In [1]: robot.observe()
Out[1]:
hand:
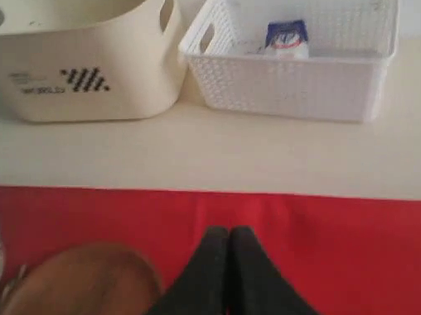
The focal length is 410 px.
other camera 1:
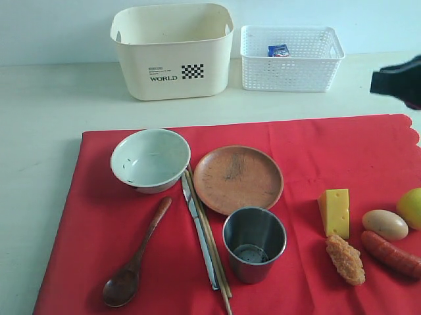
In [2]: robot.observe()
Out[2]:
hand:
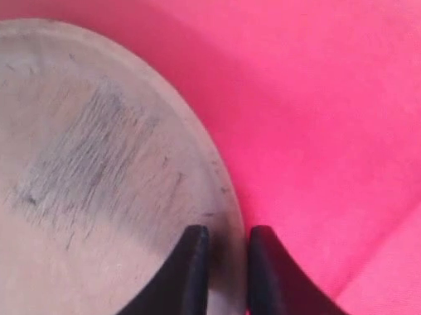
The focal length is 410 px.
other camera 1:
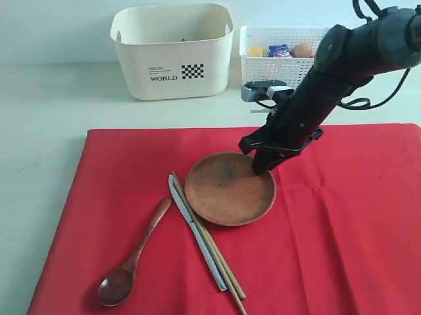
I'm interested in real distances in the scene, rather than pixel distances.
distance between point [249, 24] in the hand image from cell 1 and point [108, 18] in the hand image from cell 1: 20.9 centimetres
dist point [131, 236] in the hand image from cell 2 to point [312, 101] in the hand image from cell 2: 6.8 centimetres
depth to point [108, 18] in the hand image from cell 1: 59.0 centimetres
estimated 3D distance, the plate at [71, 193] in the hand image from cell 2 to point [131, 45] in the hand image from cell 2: 5.0 centimetres
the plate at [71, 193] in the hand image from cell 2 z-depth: 13.2 centimetres
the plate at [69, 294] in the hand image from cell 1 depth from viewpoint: 36.1 centimetres
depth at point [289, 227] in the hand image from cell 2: 12.0 centimetres
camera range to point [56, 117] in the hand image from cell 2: 12.8 centimetres
